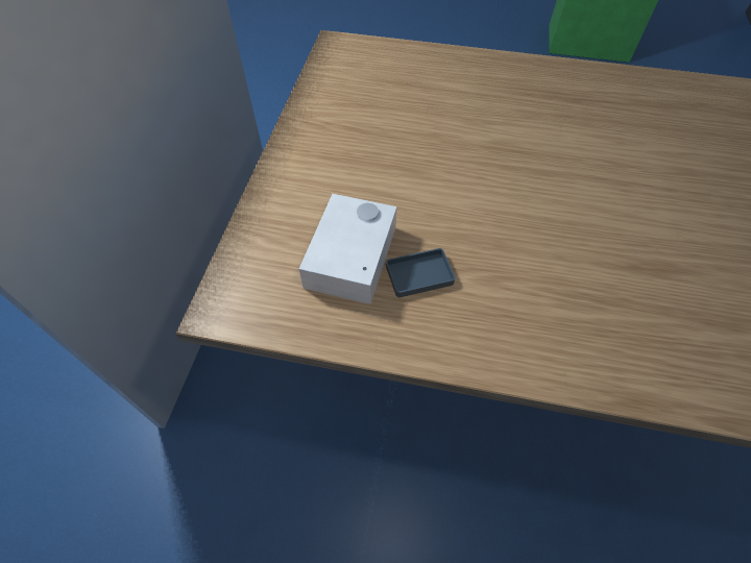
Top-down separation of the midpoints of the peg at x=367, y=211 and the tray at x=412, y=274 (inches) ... 5
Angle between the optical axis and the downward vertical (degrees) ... 34
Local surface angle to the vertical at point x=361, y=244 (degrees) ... 90
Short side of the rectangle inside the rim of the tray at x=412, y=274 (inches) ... 3
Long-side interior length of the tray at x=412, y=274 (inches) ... 4
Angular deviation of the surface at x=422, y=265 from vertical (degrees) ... 90
